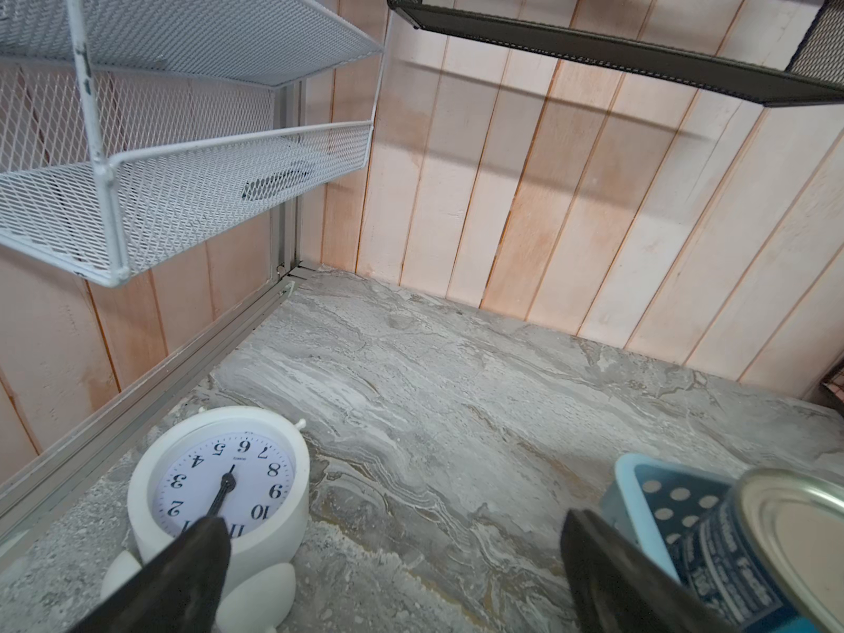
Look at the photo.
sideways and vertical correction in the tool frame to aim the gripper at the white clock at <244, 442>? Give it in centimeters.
left 9.0 centimeters, down 6.7 centimeters
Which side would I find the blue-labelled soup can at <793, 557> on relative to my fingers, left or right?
right
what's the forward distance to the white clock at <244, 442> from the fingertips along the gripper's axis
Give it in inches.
approx. 3.8 inches
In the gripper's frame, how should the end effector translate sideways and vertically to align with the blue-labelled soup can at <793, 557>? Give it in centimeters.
right 13.7 centimeters, down 3.5 centimeters
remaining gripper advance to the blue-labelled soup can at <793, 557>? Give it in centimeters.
approx. 1.2 centimeters
